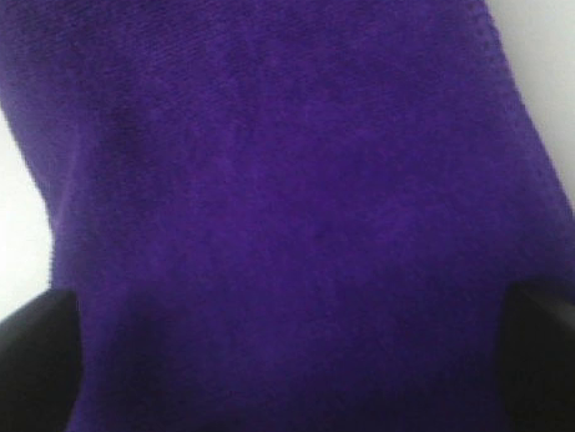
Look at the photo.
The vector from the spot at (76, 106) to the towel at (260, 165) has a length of 4.1 cm.
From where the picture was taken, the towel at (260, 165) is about 13.1 cm away.
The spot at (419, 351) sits 13.0 cm from the camera.
